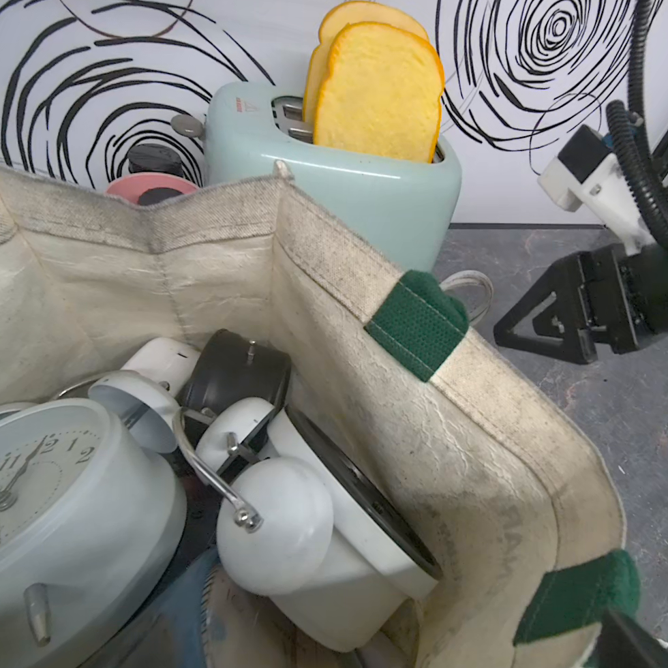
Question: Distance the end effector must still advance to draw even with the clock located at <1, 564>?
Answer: 0.051m

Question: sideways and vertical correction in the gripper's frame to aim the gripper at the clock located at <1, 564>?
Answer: 0.134m left, 0.040m down

